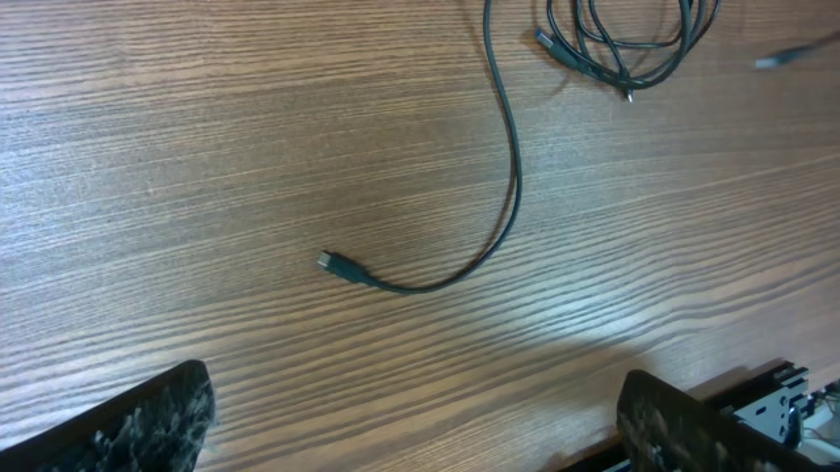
### Quick one: lateral offset from the jaws to the free plug seen at (336, 266)? Use centimetres. A rough figure will do. Format: JSON Count right as positive.
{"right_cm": -5}

### distance from camera to the free plug seen at (336, 266)? Use centimetres. A rough figure will do. Format: JSON
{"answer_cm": 28}

